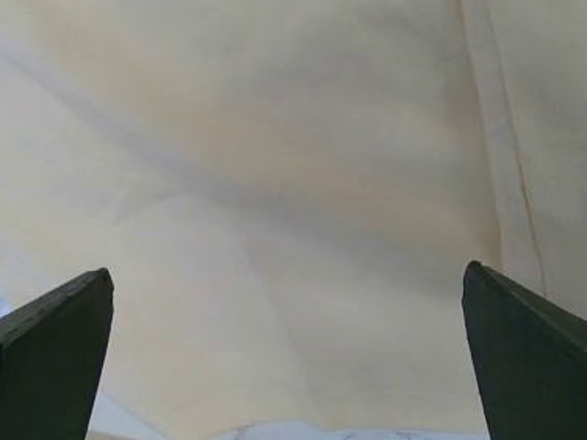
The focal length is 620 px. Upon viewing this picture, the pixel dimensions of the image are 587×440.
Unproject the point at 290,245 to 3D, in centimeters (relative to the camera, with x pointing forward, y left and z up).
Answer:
(22.2, 0.1, -0.9)

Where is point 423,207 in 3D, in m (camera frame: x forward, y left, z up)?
(0.186, -0.039, 0.004)

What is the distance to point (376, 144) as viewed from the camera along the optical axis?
0.599 feet

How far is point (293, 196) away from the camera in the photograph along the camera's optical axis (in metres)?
0.210

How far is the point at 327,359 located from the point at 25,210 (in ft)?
0.544

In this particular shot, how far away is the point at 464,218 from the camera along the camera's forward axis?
0.594 feet

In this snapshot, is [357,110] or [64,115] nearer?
[357,110]

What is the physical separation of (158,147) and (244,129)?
0.140 feet

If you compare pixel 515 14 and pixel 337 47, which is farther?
pixel 337 47

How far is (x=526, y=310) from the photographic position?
0.365ft

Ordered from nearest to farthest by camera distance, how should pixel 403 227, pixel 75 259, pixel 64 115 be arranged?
pixel 403 227 < pixel 64 115 < pixel 75 259

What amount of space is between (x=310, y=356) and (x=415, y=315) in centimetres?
5.7

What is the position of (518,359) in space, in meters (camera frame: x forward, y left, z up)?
(0.114, -0.042, -0.026)

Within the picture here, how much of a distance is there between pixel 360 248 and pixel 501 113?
0.069 meters

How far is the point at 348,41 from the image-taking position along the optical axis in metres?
0.169

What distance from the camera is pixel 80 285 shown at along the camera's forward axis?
0.427 feet

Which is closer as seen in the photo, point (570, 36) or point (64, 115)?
point (570, 36)

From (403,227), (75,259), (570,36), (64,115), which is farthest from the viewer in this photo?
(75,259)

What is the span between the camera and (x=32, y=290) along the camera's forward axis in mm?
340

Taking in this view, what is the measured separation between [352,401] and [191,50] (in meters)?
0.151

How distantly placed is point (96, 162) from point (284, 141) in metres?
0.095

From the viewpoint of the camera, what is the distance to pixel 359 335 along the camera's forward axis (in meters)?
0.230

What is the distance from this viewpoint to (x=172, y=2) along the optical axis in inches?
7.54
